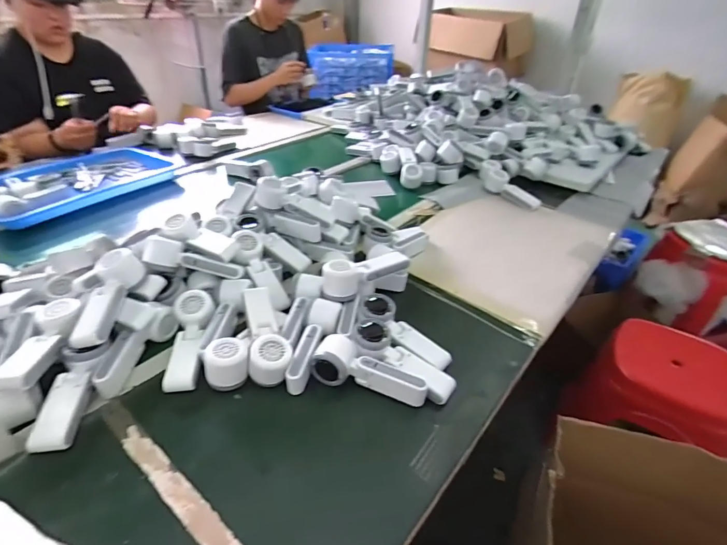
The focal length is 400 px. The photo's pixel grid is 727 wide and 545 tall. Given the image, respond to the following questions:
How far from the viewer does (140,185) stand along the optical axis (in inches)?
44.00

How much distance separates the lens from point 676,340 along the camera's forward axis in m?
0.972

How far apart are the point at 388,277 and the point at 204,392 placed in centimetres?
36.6

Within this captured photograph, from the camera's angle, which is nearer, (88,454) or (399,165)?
(88,454)

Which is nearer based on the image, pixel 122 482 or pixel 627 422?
pixel 122 482

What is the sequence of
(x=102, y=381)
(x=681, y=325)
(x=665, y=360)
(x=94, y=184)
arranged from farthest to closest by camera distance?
1. (x=681, y=325)
2. (x=94, y=184)
3. (x=665, y=360)
4. (x=102, y=381)

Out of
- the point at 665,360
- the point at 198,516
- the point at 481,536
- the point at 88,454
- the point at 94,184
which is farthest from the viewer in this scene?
the point at 94,184

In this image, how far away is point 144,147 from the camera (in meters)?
1.424

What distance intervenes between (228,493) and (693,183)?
110.56 inches

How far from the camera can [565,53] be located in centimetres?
151.8

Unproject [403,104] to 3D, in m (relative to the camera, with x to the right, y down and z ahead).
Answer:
(0.149, -0.621, 1.490)

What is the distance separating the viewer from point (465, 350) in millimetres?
871

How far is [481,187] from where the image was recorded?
1.177m

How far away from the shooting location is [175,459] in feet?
1.618

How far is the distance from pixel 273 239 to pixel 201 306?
0.700ft

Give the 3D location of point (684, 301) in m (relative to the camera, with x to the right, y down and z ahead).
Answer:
(1.073, 0.098, 1.350)

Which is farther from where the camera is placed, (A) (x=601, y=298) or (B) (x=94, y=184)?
(A) (x=601, y=298)

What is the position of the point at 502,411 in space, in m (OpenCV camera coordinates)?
(0.462, 0.460, 1.339)

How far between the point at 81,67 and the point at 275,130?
78.8 cm

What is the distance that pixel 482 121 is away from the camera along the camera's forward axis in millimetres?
1314

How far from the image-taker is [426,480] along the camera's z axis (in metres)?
0.485

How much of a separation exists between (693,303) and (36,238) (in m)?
1.915

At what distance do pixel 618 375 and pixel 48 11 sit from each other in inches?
80.89
